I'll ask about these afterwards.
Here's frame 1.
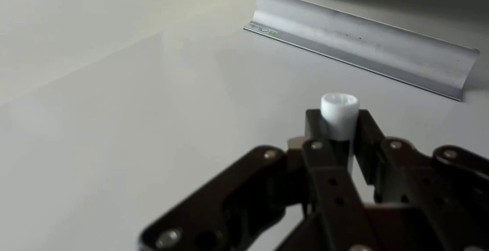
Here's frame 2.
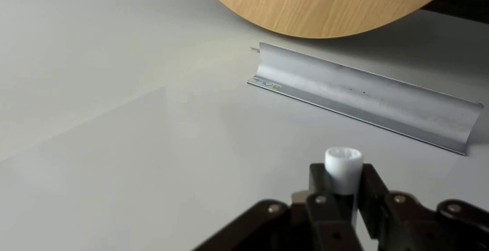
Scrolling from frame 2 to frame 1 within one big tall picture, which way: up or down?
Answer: Down
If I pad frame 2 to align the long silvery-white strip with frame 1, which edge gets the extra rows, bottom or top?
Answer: Bottom
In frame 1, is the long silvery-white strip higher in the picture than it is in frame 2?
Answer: Yes
